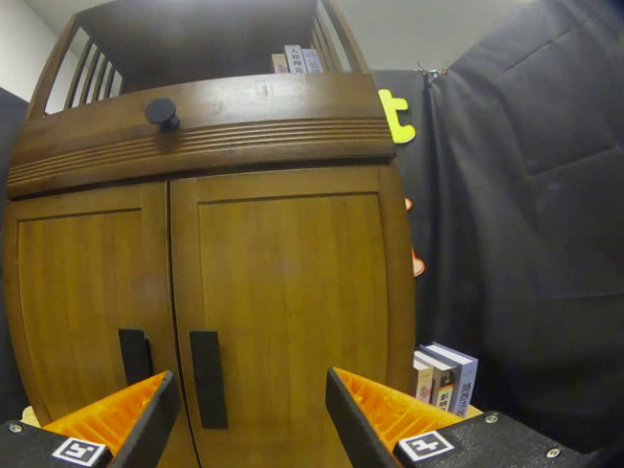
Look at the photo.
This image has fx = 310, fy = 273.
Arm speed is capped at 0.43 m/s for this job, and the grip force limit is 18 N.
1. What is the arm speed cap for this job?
0.43 m/s
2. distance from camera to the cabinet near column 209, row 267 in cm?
33.3
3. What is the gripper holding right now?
Nothing
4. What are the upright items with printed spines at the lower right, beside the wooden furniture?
Books
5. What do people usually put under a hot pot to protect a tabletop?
A trivet
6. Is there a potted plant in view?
No, there is no potted plant in view.
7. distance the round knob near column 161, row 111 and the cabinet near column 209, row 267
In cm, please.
22.7
